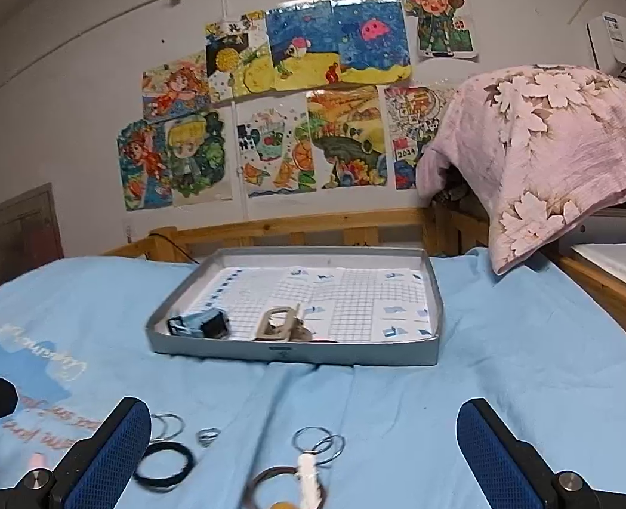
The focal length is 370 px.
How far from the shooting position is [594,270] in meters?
0.373

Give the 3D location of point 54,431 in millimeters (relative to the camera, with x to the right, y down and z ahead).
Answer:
(-241, 157, 248)

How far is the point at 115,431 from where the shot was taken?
0.076 metres

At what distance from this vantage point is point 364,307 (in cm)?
46.2

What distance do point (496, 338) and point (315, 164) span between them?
3.473 ft

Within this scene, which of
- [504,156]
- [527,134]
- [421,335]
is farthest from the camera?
[504,156]

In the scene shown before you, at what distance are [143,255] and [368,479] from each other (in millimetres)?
1283

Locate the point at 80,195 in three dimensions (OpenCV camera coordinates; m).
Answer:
(-1.061, -0.302, 1.439)

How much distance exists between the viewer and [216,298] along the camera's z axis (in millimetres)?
518

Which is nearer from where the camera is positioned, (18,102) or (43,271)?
(43,271)

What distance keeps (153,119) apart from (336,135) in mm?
736

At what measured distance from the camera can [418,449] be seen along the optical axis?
8.51 inches

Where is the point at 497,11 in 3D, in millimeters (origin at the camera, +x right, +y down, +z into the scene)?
(702, -949, 1042)

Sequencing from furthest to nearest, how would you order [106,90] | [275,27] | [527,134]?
[106,90] → [275,27] → [527,134]

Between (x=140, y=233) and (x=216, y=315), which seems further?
(x=140, y=233)

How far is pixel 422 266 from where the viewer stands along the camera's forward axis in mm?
547

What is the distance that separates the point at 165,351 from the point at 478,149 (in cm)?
58.0

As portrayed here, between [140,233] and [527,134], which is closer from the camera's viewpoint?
[527,134]

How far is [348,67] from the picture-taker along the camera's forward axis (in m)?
1.187

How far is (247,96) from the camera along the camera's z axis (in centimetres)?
125.7

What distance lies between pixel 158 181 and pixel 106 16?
0.898 meters

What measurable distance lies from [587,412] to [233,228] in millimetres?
1270

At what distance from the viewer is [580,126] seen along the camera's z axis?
1.429 feet
